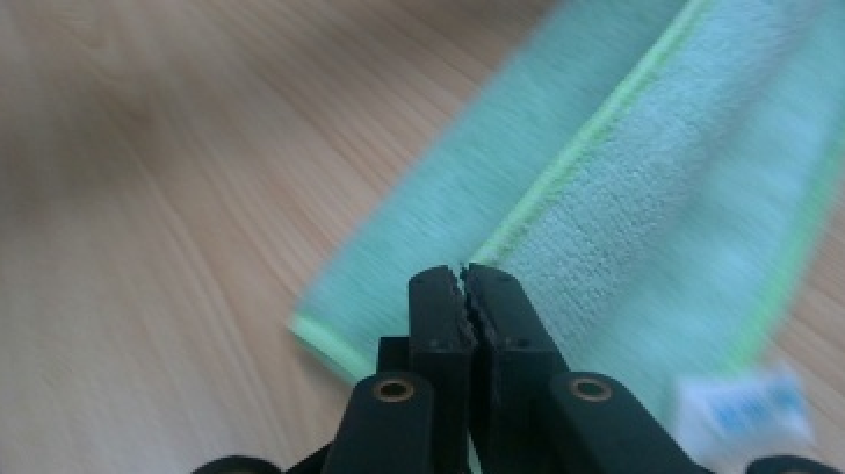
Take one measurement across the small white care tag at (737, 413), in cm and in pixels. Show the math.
Real size ≈ 2.1 cm
Opposite edges: (732, 375), (743, 453)
Apparent size = √((743 − 732)² + (453 − 375)²) = 79 px
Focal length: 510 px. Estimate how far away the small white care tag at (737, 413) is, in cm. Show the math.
Distance from the camera = focal length × real size / apparent size = 510 × 2.1 / 79 = 13.6 cm
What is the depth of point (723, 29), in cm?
18.5
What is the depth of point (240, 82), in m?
0.237
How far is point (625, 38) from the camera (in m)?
0.208
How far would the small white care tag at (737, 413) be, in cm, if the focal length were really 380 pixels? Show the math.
Distance from the camera = focal length × real size / apparent size = 380 × 2.1 / 79 = 10.1 cm
